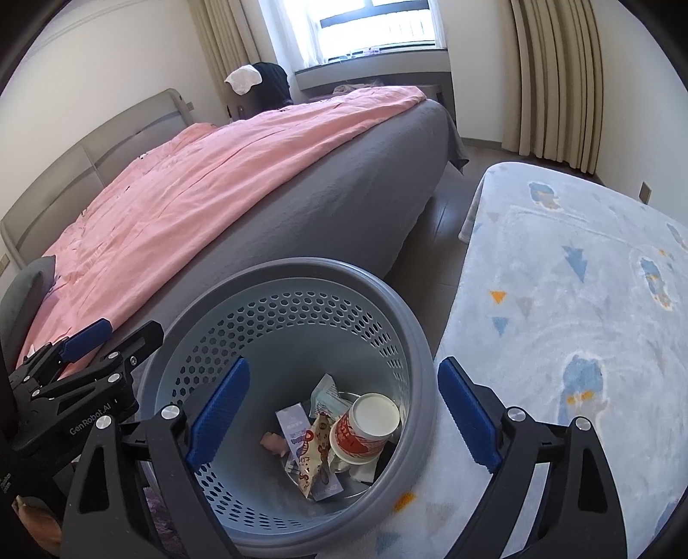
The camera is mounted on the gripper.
Quick check: how far is the spot at pixel (428, 367) from the spot at pixel (526, 225)?
[1] 0.227 m
[2] 0.119 m
Answer: [1] 0.227 m
The spot at pixel (213, 119) and the spot at pixel (486, 224): which one is nearer to the camera?
[1] the spot at pixel (486, 224)
[2] the spot at pixel (213, 119)
Answer: [1] the spot at pixel (486, 224)
Order the spot at pixel (353, 453) and the spot at pixel (428, 367) by distance to the camera: which is closest?
[1] the spot at pixel (428, 367)
[2] the spot at pixel (353, 453)
Answer: [1] the spot at pixel (428, 367)
